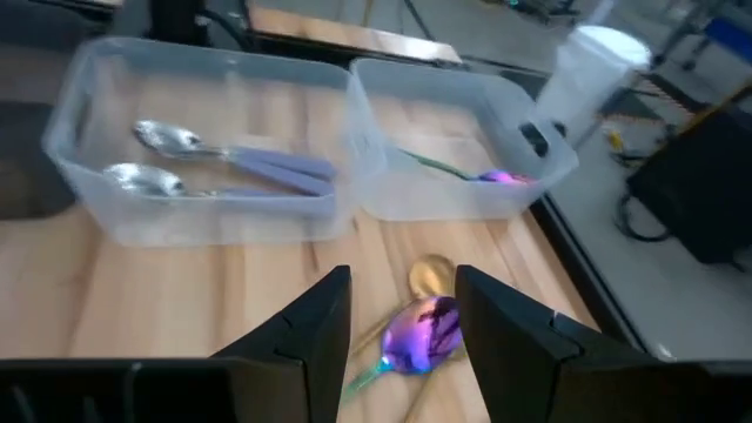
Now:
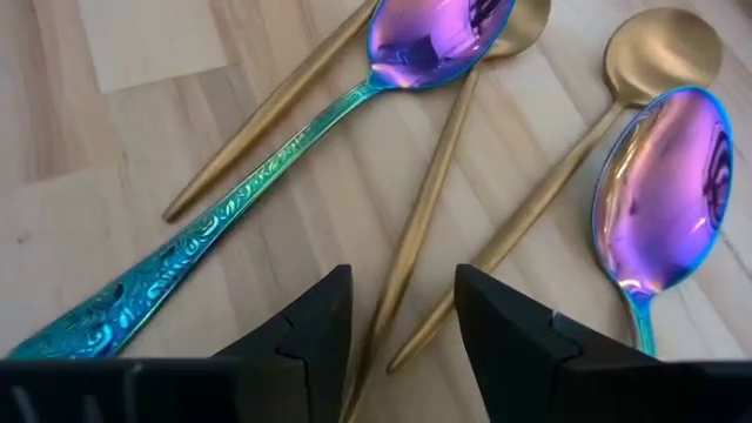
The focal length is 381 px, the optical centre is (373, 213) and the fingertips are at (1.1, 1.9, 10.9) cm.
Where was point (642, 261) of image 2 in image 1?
out of view
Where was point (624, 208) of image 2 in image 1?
out of view
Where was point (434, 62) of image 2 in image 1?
[411, 367]
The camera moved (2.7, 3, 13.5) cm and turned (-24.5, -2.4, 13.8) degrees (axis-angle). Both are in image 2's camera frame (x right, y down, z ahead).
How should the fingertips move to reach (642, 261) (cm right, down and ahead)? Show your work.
In image 1: out of view, so can't triangulate
Depth ≈ 11.5 cm
Right of the camera = (x - centre x) × depth / focal length = (642 - 373) × 11.5 / 381 = 8.1 cm
Down from the camera = (y - centre y) × depth / focal length = (261 - 213) × 11.5 / 381 = 1.4 cm
From the fingertips = (right, down, depth) - fingertips = (8.1, 1.4, 11.5) - (1.1, 1.9, 10.9) = (7.0, -0.5, 0.6) cm
Between the fingers? no
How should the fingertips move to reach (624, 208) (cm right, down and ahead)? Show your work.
In image 1: out of view, so can't triangulate
Depth ≈ 11.7 cm
Right of the camera = (x - centre x) × depth / focal length = (624 - 373) × 11.7 / 381 = 7.7 cm
Down from the camera = (y - centre y) × depth / focal length = (208 - 213) × 11.7 / 381 = -0.2 cm
From the fingertips = (right, down, depth) - fingertips = (7.7, -0.2, 11.7) - (1.1, 1.9, 10.9) = (6.6, -2.1, 0.8) cm
Between the fingers? no
